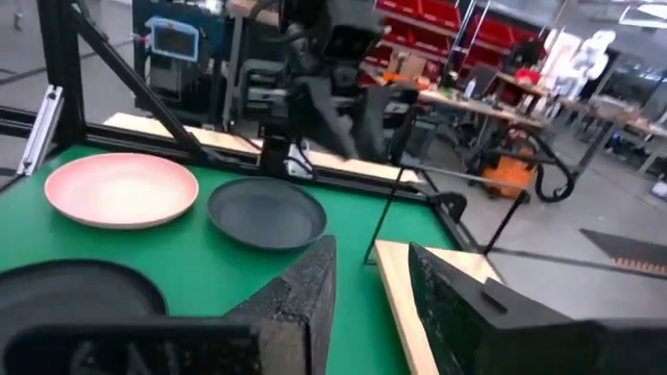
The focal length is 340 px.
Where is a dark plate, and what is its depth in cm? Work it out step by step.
Pixel: (267, 213)
Opposite edges: (209, 203), (327, 224)
Span in the image = sqrt((327 - 209)^2 + (224 - 203)^2) = 120 px
True span: about 18.8 cm
Depth = focal length * true span / span in the image = 340 * 18.8 / 120 = 53.3 cm
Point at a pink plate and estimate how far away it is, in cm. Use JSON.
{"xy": [123, 188], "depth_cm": 51.3}
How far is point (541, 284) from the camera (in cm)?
208.3
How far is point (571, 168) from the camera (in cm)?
337.8
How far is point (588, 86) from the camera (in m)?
3.121
